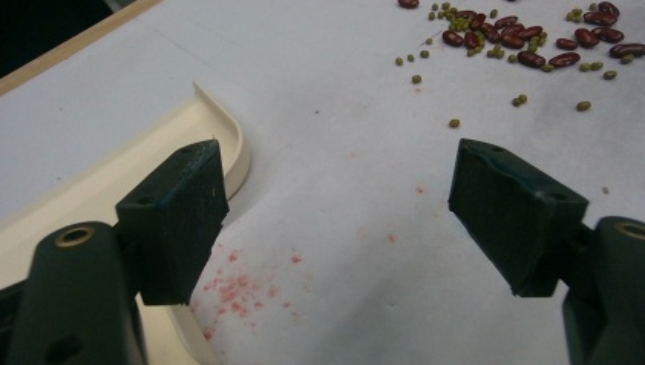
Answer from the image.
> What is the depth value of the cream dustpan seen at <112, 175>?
0.217 m
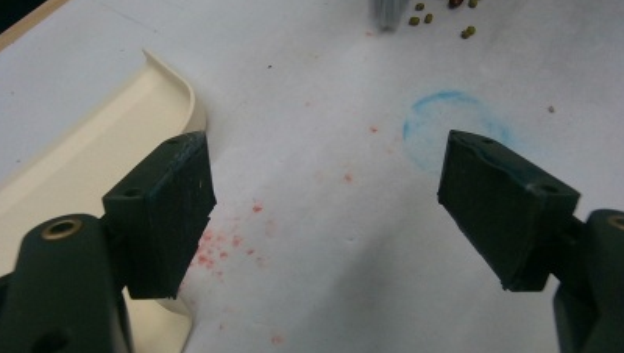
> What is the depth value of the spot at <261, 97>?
0.201 m
